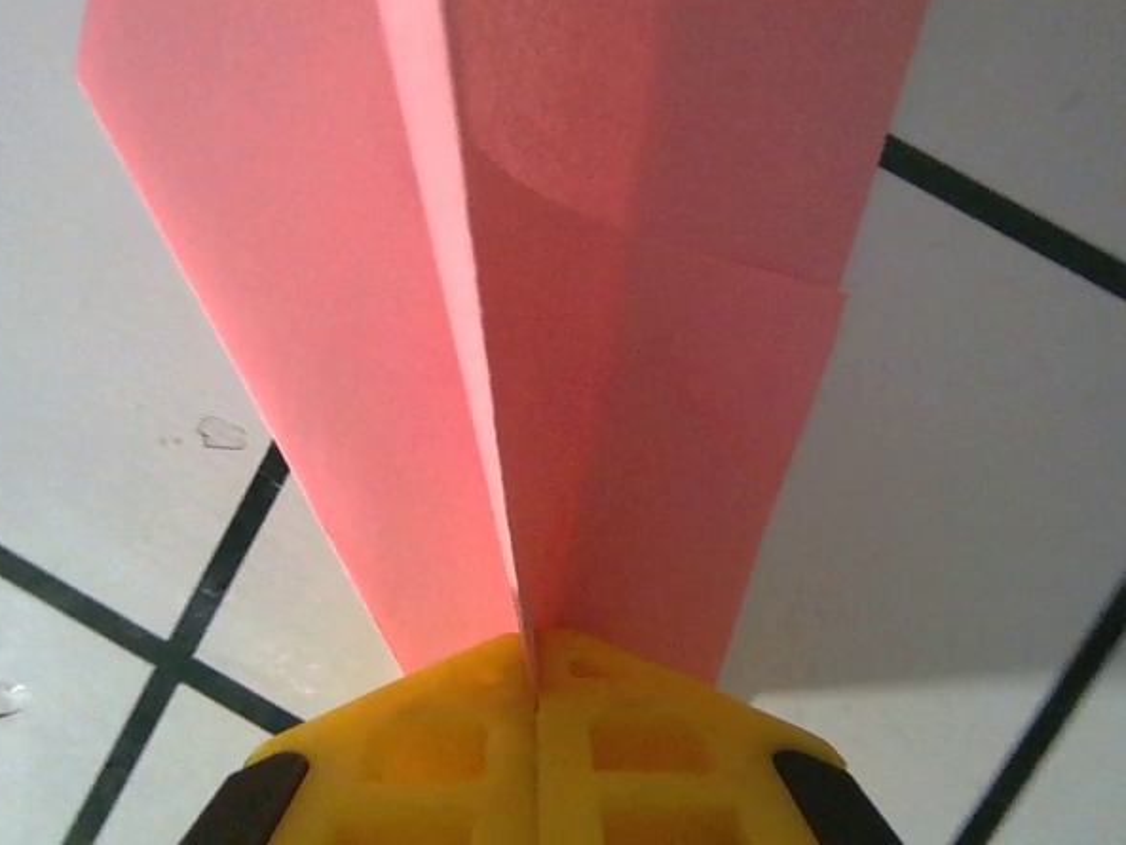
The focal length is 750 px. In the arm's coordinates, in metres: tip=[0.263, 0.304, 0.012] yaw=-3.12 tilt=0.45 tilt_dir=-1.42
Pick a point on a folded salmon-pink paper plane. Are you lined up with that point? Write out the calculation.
Folded salmon-pink paper plane: at (538, 314)
Going straight down, the gripper lands at: (535, 666)
Error right in the picture ≈ 0.002 m
Error up in the picture ≈ 0.044 m
Picture right, in the arm's axes = (cos(yaw), sin(yaw)) = (cos(-3.12), sin(-3.12)) = (-1.000, -0.022)
Picture up, in the arm's axes = (-sin(yaw), cos(yaw)) = (0.022, -1.000)
Move = error right * picture right + error up * picture up = 0.002 * (-1.000, -0.022) + 0.044 * (0.022, -1.000) = (-0.001, -0.044) m
Target = tip + move = (0.263, 0.304) + (-0.001, -0.044) = (0.262, 0.260) m
Length of the move = sqrt((-0.001)^2 + (-0.044)^2) = 0.044 m
Lined up (within 0.02 m)? 0.044 >= 0.02, so no
